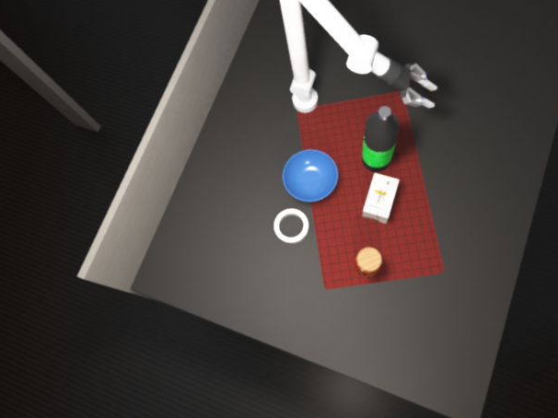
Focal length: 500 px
1. So how far is the bottle seen at (379, 139) from the jar seen at (368, 262)? In feet, please.
approx. 1.1 ft
2. Let me know the depth of the surface at (156, 134). In feet, please.
approx. 4.4 ft
3. how far is it the bowl seen at (310, 175) to the surface at (156, 134)
In feet, please.
approx. 1.6 ft
